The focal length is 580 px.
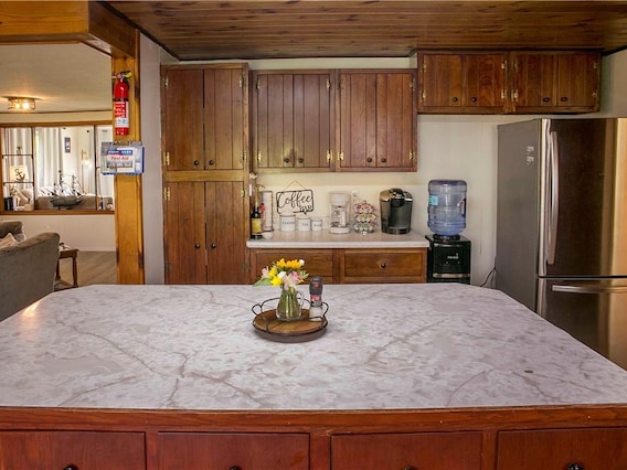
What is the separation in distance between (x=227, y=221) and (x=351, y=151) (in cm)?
104

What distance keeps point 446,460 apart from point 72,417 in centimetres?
88

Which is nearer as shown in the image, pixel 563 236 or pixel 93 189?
pixel 563 236

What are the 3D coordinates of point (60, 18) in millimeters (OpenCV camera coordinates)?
(-1201, -1028, 2727)

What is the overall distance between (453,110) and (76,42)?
8.33 ft

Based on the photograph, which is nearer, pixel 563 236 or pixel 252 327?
pixel 252 327

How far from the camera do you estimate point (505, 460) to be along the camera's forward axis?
1382 mm

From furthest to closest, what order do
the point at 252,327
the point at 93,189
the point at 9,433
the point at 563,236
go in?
the point at 93,189 → the point at 563,236 → the point at 252,327 → the point at 9,433

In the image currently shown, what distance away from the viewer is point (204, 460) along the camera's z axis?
136cm

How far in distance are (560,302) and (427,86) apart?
5.68ft

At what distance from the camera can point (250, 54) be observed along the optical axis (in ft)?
14.0

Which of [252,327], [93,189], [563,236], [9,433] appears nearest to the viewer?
[9,433]

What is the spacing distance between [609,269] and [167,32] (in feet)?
10.3

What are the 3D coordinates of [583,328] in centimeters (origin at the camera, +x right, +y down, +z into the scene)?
(173, 60, 371)

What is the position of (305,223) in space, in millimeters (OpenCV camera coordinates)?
(-64, -90, 4476)

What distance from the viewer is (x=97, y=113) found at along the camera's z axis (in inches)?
379

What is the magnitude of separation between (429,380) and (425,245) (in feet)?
8.61

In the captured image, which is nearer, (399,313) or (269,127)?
(399,313)

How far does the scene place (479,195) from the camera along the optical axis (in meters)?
4.56

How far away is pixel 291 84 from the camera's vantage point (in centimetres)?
419

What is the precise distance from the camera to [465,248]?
13.4ft

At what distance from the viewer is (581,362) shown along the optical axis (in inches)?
63.0

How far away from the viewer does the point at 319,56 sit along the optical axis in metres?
4.38
